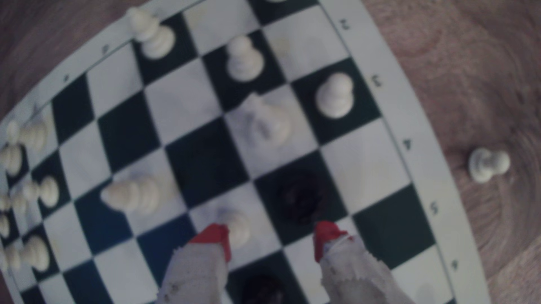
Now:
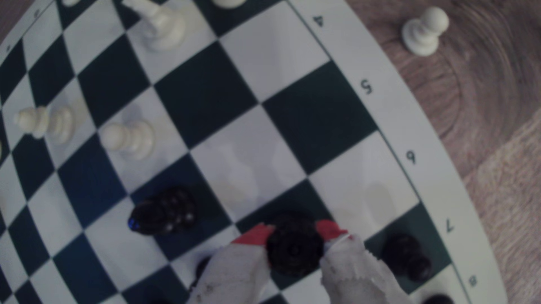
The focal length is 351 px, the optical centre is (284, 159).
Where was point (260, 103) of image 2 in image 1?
[350, 214]
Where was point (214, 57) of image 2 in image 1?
[314, 164]
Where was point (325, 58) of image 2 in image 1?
[407, 180]
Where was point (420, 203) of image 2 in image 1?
[452, 299]
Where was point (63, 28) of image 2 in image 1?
[143, 83]
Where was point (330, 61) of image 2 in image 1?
[411, 183]
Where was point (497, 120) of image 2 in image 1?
[521, 234]
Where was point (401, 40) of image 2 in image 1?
[467, 167]
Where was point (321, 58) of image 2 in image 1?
[404, 180]
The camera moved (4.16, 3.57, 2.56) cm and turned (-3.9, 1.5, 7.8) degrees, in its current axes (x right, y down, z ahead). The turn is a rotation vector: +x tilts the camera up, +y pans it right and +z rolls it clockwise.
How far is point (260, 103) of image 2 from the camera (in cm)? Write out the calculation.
In image 1: (350, 214)
Lens distortion: small
Without the rotation = (350, 214) rotated by (3.9, -1.5, -7.8) degrees = (345, 181)
Shift in x = 345 - 260 = 85 px
Pixels from centre = 345 - 284 = 61 px
Depth = (focal length * move right - pixels from centre * move ahead) / shift = (351 * 4.16 - 61 * 2.56) / 85 = (1460.16 - 156.16) / 85 = 1304 / 85 = 15.3 cm
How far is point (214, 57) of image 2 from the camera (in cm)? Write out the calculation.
In image 1: (314, 164)
Lens distortion: too large to triangulate
Depth by eye: about 15.0 cm
